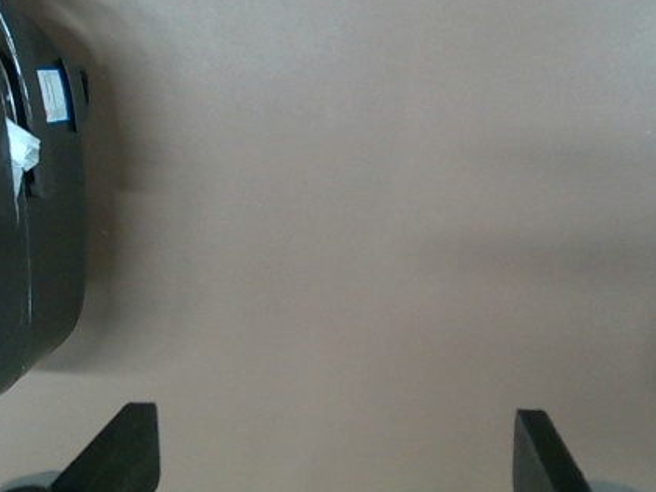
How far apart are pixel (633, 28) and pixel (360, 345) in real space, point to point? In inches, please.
About 16.5in.
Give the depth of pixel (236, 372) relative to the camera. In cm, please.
Roughly 68.5cm from the viewpoint.
